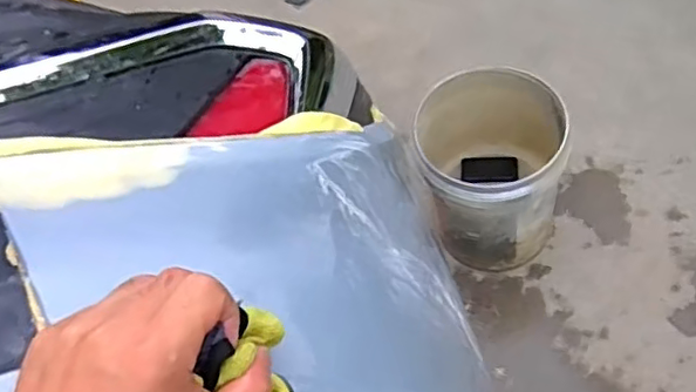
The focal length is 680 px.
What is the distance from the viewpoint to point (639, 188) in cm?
150.5

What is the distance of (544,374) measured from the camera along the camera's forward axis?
1.301 m

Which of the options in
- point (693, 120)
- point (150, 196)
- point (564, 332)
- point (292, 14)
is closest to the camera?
point (150, 196)

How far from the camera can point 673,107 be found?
1.543 m

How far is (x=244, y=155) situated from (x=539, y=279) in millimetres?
1114

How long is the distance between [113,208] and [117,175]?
0.063ft

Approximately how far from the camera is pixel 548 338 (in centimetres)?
136.1

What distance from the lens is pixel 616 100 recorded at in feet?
5.267

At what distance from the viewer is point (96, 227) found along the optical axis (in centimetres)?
41.0

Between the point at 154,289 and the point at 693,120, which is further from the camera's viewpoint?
the point at 693,120

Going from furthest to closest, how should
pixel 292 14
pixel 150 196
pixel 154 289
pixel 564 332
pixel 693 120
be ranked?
pixel 292 14, pixel 693 120, pixel 564 332, pixel 150 196, pixel 154 289

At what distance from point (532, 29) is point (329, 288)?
150.3 cm

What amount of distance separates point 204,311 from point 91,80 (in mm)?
212

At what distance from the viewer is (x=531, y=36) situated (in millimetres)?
1793

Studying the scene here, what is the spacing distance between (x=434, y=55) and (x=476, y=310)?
813 mm

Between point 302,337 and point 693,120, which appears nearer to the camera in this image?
point 302,337

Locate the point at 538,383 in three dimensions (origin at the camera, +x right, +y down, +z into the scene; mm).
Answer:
(378, 373, 1298)

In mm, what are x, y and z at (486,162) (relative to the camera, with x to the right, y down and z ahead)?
(317, -76, 1528)

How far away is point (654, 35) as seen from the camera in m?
1.581

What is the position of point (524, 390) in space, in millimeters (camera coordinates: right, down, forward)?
(350, 388, 1304)

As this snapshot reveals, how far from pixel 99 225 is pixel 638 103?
1459mm

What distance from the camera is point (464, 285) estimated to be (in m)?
1.475

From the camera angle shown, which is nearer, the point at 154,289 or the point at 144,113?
the point at 154,289
